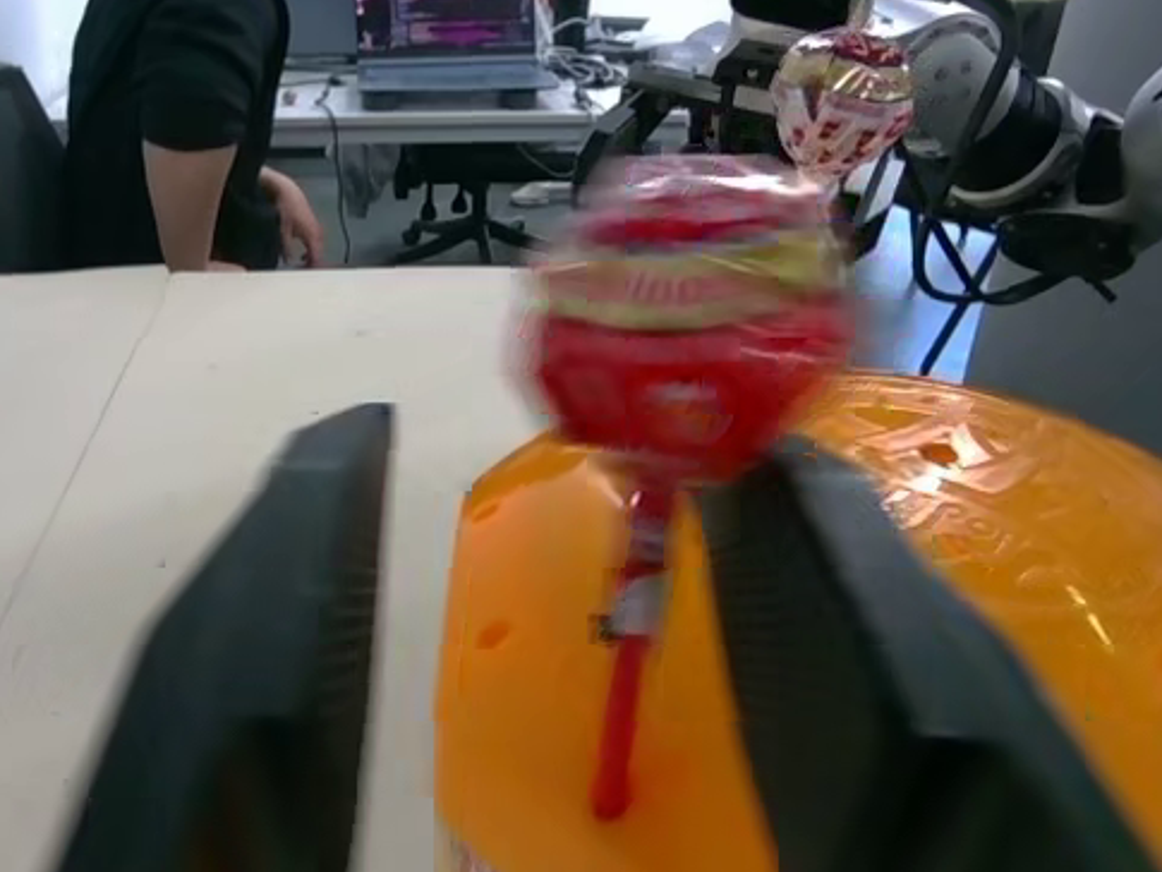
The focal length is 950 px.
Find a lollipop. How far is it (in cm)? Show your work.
Pixel: (842, 89)
Edges: (830, 33), (856, 167)
Size in the image = √((856 - 830)² + (167 - 33)²) = 136 px
Actual size ≈ 2.8 cm
Depth = focal length × actual size / size in the image = 950 × 2.8 / 136 = 19.6 cm
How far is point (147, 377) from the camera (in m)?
0.605
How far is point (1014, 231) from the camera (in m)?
0.436
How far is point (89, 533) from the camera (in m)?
0.458
